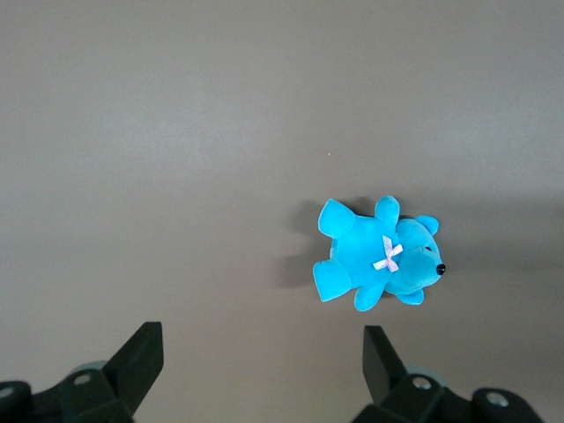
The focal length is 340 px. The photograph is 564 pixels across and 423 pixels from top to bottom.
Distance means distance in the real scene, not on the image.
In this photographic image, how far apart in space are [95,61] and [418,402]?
0.605m

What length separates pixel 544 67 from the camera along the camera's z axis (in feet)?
1.605

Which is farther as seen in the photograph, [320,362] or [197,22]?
[320,362]

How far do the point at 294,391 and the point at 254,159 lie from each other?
40.3cm

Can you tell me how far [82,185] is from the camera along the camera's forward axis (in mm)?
548

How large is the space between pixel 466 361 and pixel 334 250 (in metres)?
0.299

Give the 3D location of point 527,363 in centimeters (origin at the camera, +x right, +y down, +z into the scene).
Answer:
(40.2, 24.4, 56.2)

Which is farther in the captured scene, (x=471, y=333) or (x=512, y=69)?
(x=471, y=333)

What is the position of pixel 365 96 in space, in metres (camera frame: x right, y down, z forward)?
(0.120, -0.178, 0.507)

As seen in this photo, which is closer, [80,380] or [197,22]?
[80,380]

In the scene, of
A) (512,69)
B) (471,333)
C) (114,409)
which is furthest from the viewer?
(471,333)

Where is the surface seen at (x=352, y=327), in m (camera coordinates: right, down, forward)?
(0.115, 0.189, 0.580)

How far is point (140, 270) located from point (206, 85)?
0.317 meters

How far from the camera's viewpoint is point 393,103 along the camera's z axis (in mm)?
507

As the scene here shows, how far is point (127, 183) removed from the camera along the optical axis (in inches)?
21.45

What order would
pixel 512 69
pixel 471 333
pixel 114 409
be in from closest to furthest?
pixel 114 409, pixel 512 69, pixel 471 333

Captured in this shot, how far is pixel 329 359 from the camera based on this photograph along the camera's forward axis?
1.898ft

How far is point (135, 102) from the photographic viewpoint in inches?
20.63

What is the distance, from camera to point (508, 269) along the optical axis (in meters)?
0.539

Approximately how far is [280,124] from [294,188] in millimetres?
99

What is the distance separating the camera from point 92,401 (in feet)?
0.290

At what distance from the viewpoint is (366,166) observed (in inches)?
20.54

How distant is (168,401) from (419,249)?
19.94 inches
